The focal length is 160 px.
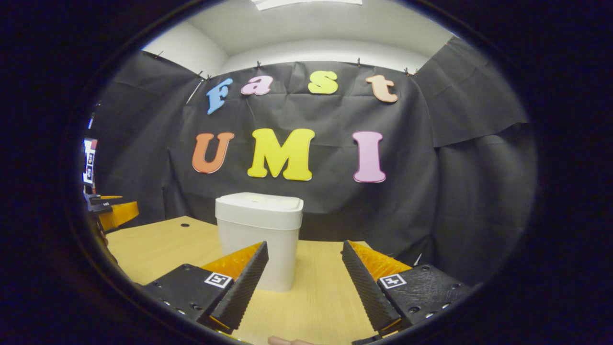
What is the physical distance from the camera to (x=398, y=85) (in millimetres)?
706

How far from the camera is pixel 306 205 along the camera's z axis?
74.4 centimetres

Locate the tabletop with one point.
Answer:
(315, 296)

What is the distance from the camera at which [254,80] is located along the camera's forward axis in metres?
0.86

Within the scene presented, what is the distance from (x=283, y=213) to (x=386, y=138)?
684 mm

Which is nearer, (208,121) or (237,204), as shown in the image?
(237,204)

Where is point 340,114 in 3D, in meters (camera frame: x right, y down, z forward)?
(0.176, -0.400, 0.781)

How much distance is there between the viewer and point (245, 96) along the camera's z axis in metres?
0.85

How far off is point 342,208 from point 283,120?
0.62m

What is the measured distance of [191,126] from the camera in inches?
32.77

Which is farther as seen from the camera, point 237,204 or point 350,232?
point 350,232

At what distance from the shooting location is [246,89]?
2.806 ft

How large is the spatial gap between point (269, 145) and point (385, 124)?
63.8 cm

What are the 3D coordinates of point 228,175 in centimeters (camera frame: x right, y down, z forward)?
(-45.5, -1.0, 78.7)

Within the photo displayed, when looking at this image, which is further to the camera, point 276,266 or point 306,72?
point 306,72

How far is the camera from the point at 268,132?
0.80 meters

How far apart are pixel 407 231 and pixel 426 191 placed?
0.27 m

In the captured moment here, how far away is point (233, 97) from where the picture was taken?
2.804 ft
